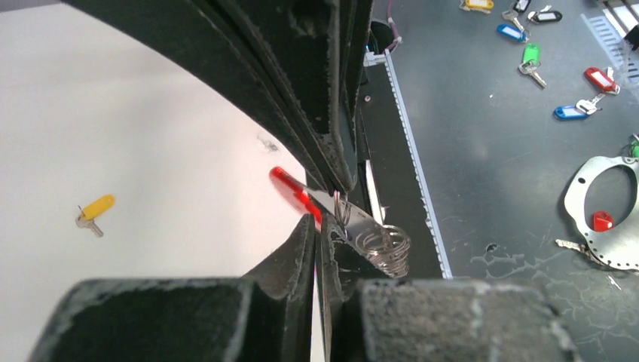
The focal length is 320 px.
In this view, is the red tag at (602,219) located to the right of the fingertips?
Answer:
Yep.
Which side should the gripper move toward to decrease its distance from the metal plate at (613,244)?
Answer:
Right.
